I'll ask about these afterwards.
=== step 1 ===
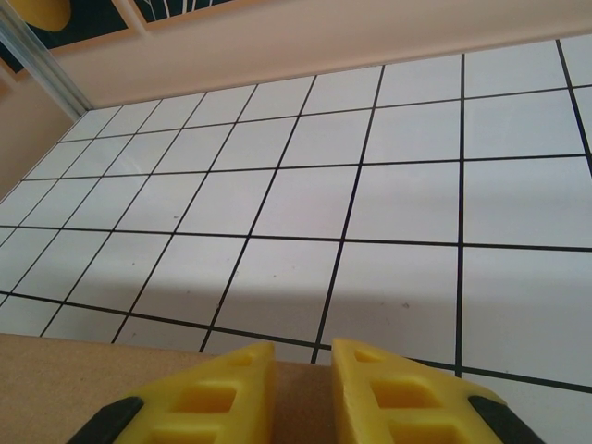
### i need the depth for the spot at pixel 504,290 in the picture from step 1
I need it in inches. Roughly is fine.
10 inches

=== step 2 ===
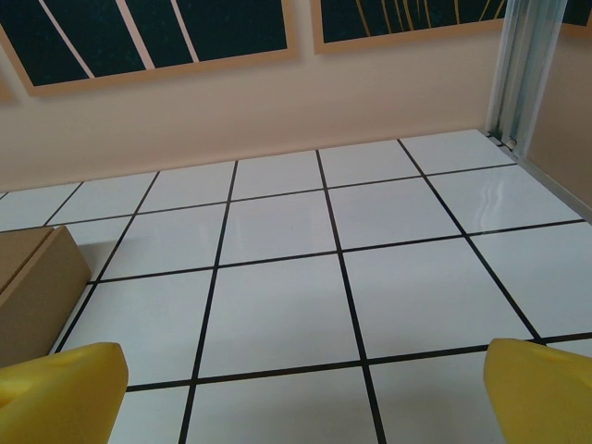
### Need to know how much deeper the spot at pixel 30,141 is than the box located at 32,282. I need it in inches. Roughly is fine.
9 inches

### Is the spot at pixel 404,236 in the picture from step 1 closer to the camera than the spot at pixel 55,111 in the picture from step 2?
yes

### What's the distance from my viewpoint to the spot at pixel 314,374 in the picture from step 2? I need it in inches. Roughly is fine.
8 inches

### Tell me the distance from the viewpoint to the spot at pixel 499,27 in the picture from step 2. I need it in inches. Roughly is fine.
17 inches

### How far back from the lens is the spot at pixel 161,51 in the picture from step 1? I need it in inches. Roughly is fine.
25 inches

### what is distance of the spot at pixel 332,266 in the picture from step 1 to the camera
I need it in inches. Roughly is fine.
13 inches

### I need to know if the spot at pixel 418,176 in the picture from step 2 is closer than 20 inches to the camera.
yes

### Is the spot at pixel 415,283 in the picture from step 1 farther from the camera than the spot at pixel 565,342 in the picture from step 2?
yes

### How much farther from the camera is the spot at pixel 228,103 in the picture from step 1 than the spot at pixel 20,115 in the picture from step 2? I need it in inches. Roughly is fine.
5 inches

